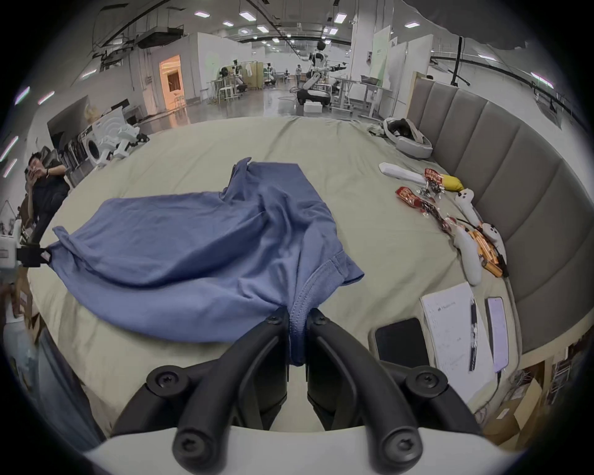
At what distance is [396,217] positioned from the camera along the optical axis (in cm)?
32.3

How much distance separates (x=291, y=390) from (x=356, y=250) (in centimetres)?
21.8

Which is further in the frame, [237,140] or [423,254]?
[237,140]

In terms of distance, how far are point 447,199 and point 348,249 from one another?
1.293 feet

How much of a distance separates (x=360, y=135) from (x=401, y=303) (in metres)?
0.651

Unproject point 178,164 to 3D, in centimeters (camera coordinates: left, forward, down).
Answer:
(37.1, 43.6, -23.0)

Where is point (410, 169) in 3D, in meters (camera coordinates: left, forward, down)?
(-0.362, 0.461, -0.220)

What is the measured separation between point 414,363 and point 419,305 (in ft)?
0.289

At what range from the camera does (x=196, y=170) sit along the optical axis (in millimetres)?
405

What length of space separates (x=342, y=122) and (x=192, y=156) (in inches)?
27.05

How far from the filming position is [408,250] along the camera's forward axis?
0.273 metres

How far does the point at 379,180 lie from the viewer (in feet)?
1.318

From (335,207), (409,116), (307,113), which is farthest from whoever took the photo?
(307,113)

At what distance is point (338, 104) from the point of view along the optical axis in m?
3.106

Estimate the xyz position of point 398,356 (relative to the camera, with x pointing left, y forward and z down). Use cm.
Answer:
(-12.8, 16.6, 15.0)

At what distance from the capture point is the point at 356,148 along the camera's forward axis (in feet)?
1.690

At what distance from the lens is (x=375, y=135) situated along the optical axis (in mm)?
647

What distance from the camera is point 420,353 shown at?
0.536 feet

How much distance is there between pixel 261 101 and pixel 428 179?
468.3 centimetres

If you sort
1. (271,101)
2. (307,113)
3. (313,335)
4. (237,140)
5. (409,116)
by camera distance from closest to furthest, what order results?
(313,335), (237,140), (409,116), (307,113), (271,101)

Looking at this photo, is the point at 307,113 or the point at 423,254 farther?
the point at 307,113

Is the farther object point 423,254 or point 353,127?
point 353,127

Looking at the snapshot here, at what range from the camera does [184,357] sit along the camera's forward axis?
0.157 metres
